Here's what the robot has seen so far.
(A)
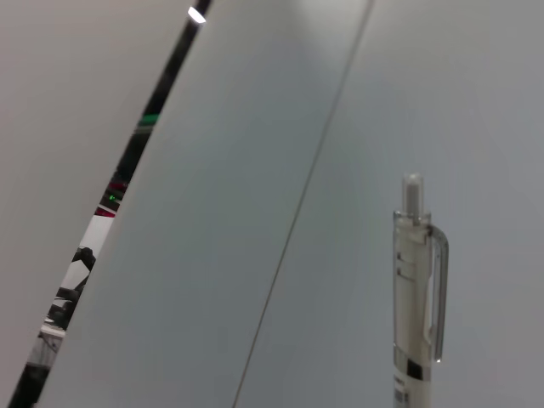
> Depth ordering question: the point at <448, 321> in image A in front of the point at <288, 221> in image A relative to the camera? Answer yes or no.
yes
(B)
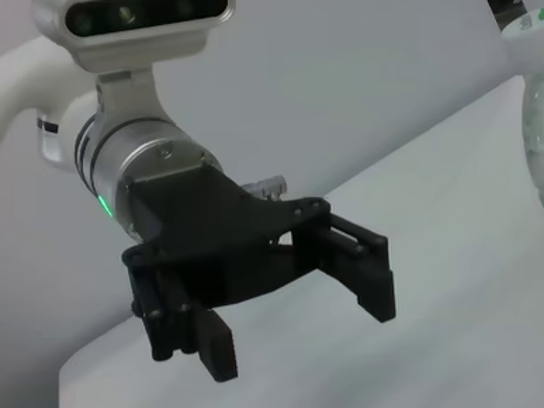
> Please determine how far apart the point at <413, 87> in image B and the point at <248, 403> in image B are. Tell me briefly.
About 45.0 cm apart.
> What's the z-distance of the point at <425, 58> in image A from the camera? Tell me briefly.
59.1 cm, roughly.
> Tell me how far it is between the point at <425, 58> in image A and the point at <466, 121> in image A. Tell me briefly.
They're about 11.1 cm apart.
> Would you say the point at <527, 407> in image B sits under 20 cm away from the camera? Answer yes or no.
no
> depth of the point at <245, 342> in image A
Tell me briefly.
Roughly 58.4 cm.
